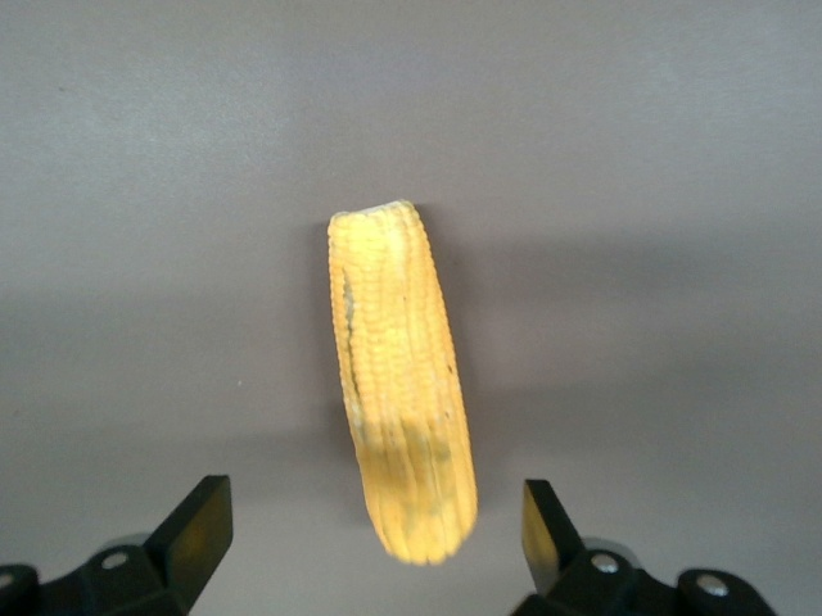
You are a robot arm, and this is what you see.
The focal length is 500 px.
length (the corn at (394, 347))	15.1 centimeters
the corn at (394, 347) aperture needed	4.7 centimeters
